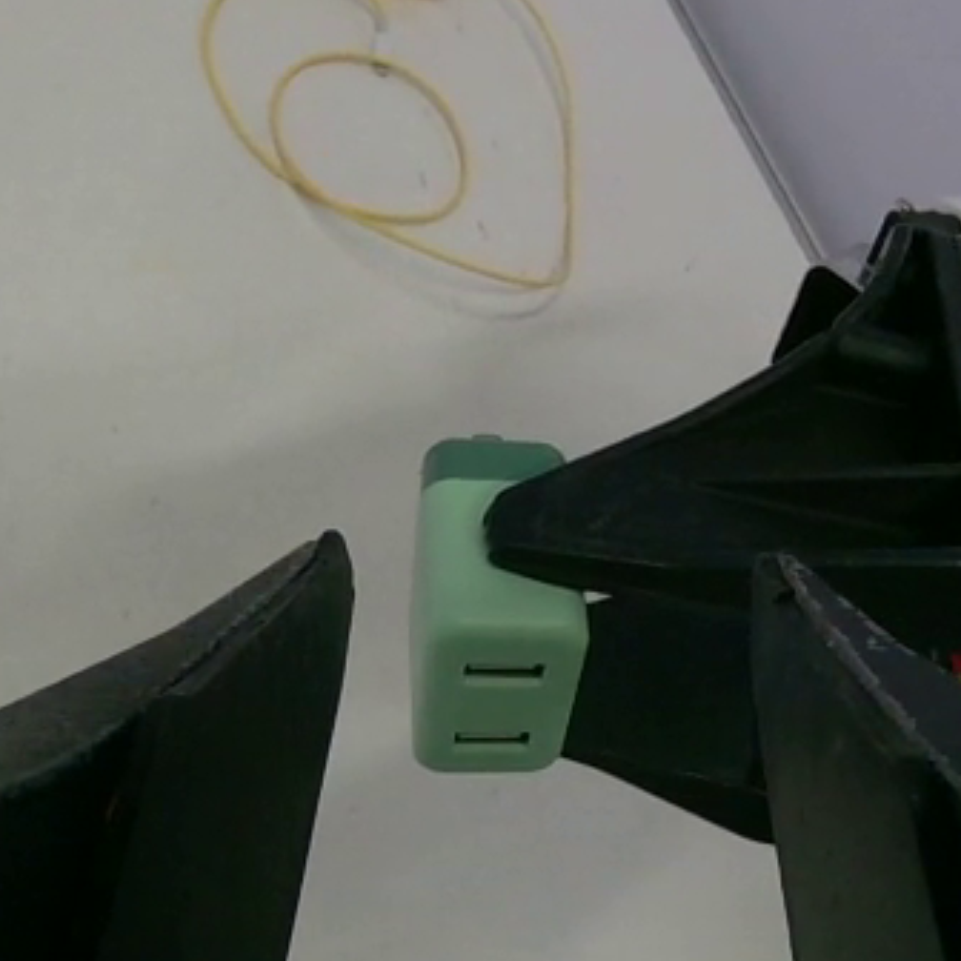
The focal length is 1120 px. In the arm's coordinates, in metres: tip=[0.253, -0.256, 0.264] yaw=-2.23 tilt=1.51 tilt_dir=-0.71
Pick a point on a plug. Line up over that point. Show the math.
Plug: pixel (499, 647)
Going straight down, the gripper lands at: (16, 894)
Offset right in the image ~ 0.012 m
Offset up in the image ~ 0.003 m
Image right, in the arm's axes = (cos(yaw), sin(yaw)) = (cos(-2.23), sin(-2.23)) = (-0.612, -0.790)
Image up, in the arm's axes = (-sin(yaw), cos(yaw)) = (0.790, -0.612)
Move = offset right * image right + offset up * image up = 0.012 * (-0.612, -0.790) + 0.003 * (0.790, -0.612) = (-0.005, -0.011) m
Target = tip + move = (0.253, -0.256) + (-0.005, -0.011) = (0.248, -0.267) m
Length of the move = sqrt((-0.005)**2 + (-0.011)**2) = 0.012 m
Already lined up (within 0.02 m)? 0.012 < 0.02, so yes
